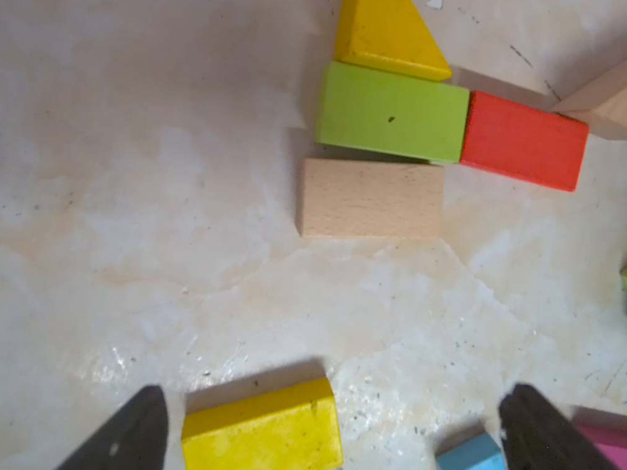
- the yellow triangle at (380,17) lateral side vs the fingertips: right
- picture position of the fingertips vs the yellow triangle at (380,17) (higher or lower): lower
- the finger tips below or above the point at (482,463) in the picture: above
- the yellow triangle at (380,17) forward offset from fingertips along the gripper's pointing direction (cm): 9.3
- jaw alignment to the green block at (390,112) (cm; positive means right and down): 2.2, -3.3
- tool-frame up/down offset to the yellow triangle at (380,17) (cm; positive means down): -6.7
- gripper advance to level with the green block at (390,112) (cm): 9.6
